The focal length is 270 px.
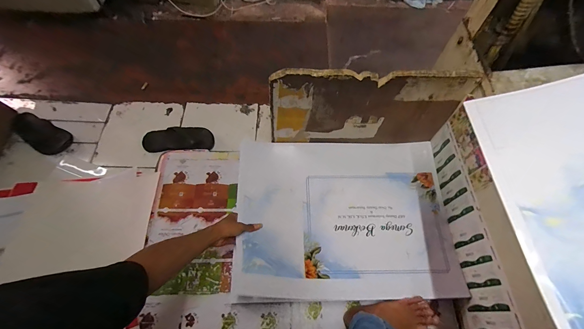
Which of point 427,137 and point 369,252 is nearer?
point 369,252

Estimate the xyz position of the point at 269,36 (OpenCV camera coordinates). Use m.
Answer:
(-0.116, -0.667, 1.430)

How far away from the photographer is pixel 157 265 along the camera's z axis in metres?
0.444

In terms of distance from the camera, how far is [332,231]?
76.8cm

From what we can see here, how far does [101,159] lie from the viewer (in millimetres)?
1080

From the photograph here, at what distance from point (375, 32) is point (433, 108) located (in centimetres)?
68.5

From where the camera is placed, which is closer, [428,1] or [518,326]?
[518,326]

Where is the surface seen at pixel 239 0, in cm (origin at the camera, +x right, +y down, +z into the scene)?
(-29.0, -90.5, 151.3)

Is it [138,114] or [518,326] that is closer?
[518,326]

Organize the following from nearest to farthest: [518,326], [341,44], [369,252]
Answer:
[518,326], [369,252], [341,44]

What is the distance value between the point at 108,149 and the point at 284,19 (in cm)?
101.9

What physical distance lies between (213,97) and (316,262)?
1096mm

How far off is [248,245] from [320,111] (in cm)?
40.0

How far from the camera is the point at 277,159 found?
848 mm

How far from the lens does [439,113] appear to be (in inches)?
30.34

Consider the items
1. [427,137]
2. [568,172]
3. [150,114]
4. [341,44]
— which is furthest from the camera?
[341,44]

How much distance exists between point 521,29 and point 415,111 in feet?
0.997

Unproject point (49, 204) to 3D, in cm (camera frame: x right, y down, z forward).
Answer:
(-91.5, 15.1, 103.4)

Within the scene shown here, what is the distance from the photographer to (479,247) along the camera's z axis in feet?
2.192

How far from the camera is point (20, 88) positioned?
124.2 cm

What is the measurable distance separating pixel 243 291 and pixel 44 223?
94.1 cm

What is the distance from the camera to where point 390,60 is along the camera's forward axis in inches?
54.13

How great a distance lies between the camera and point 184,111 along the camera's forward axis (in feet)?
3.725
